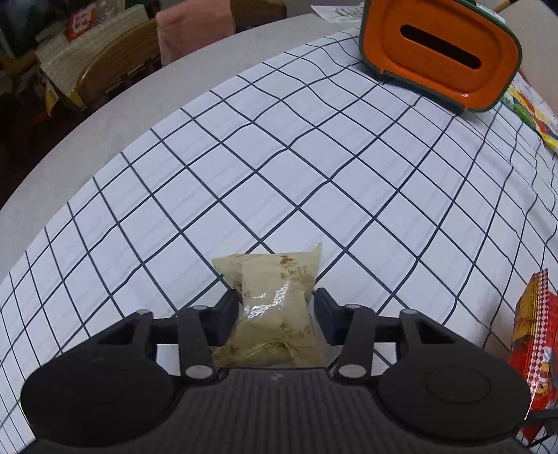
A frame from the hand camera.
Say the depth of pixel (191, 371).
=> Roughly 6.0 centimetres.
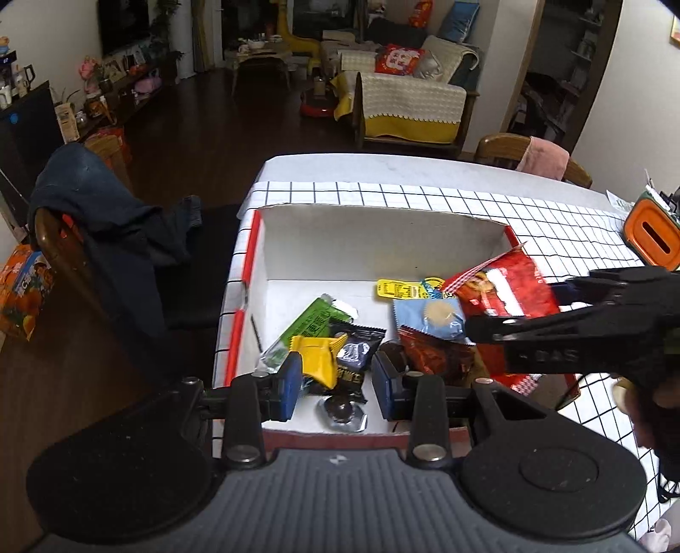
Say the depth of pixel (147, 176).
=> Roughly 173.6 centimetres.
